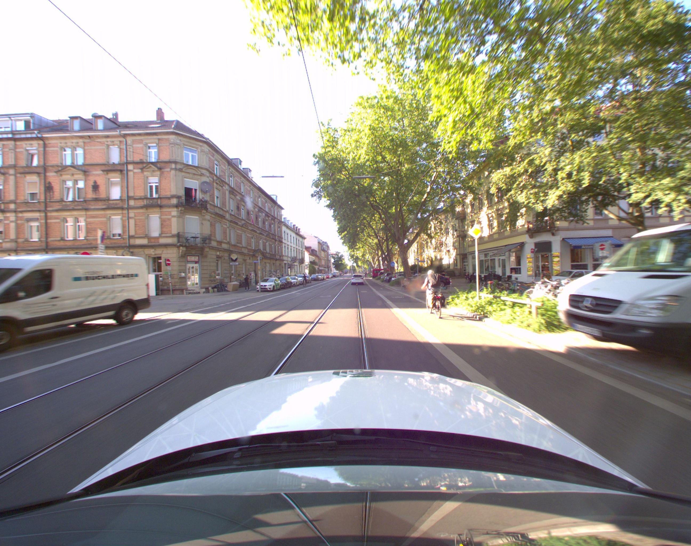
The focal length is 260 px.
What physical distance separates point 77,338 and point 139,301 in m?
2.67

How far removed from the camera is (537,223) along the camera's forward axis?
79.7 ft

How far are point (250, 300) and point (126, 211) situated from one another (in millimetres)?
17629

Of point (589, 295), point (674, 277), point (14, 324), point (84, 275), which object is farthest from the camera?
point (84, 275)

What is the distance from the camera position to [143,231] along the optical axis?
79.8 ft

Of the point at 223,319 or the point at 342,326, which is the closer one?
the point at 342,326

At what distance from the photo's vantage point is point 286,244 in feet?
186

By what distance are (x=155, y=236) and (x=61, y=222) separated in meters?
9.11

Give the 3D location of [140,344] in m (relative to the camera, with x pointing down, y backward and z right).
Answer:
(1.76, -6.35, -5.14)

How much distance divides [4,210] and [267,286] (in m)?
25.5

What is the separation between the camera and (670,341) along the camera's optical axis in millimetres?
3605

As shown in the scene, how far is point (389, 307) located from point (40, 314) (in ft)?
36.7

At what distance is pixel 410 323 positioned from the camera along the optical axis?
7780 millimetres

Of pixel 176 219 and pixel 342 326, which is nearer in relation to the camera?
pixel 342 326

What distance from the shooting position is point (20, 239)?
2473 cm

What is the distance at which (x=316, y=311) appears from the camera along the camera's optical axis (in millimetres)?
10578

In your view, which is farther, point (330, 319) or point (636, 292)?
point (330, 319)

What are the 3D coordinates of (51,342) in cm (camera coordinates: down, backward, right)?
(199, -730, -844)

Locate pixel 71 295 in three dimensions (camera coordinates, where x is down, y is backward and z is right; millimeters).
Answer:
(700, -7723, -8325)

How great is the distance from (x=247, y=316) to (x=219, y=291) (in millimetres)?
19007

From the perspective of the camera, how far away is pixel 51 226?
24.6 m

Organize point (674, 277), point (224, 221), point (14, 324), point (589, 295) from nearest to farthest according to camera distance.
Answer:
point (674, 277), point (589, 295), point (14, 324), point (224, 221)

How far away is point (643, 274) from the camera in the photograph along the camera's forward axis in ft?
13.7
